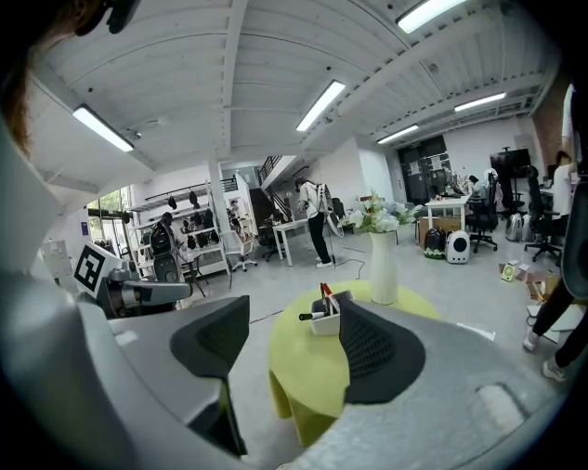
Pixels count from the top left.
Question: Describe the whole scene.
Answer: A round table with a yellow-green cloth holds a white vase of flowers and a small white container of pens, with a gripper's two dark-padded jaws in front of it. Behind it is a spacious room with a white ceiling, desks, office chairs, bags and a rack of hanging items. Several people are standing around the room.

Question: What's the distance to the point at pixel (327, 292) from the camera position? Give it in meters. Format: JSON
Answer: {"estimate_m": 0.40}

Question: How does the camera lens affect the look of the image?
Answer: It gives a wide fisheye view, with curved lines and dark corners.

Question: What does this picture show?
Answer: A gripper's jaws reach toward a small white container of pens on a round table with a yellow-green cloth, in a large open workspace.

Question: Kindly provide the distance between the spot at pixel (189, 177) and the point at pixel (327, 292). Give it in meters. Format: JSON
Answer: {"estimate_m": 8.13}

